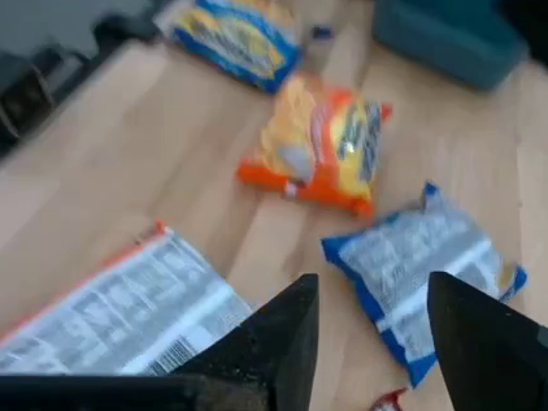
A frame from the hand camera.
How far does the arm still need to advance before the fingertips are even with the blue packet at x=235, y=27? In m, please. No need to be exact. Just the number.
0.36
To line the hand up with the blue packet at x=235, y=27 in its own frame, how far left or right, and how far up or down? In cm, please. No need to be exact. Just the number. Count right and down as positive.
-11, -9
